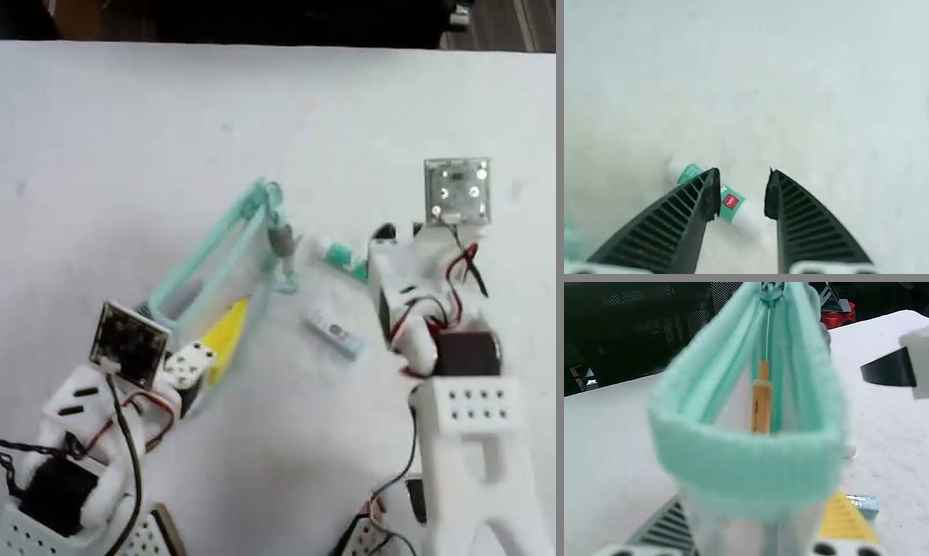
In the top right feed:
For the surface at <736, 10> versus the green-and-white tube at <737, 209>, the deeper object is the surface at <736, 10>.
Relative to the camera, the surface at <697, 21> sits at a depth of 36.8 cm.
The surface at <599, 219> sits 26.4 cm from the camera.
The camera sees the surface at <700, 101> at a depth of 31.5 cm.
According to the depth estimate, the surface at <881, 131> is 31.8 cm from the camera.
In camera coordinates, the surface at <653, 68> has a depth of 33.3 cm.
